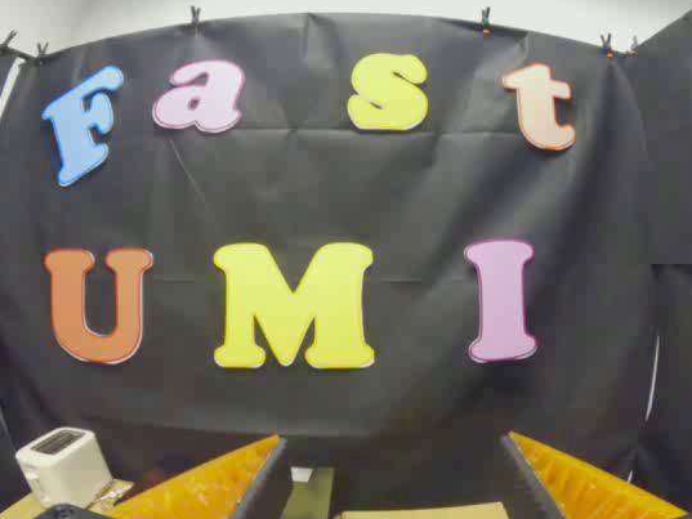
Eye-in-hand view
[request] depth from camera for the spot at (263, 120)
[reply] Approximately 92.5cm
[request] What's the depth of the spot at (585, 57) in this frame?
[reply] Approximately 87.5cm
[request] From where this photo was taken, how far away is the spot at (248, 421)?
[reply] Approximately 85.4cm
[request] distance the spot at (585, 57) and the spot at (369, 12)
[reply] Approximately 61.2cm
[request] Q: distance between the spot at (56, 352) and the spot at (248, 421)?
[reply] Approximately 55.8cm
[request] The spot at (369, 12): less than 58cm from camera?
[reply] No
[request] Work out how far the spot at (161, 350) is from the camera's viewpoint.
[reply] Approximately 87.9cm
